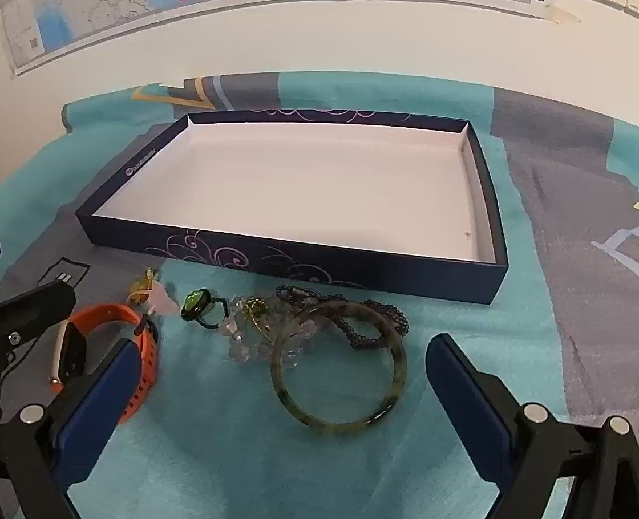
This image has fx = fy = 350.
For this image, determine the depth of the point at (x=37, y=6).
344mm
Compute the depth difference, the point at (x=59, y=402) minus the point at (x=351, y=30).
-272mm
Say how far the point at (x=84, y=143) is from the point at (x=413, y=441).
543mm
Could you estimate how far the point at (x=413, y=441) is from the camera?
136mm
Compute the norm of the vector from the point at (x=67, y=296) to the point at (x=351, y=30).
379mm
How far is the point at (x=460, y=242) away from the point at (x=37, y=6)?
748mm
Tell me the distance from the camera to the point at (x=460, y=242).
221mm
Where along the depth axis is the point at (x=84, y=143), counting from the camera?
415mm
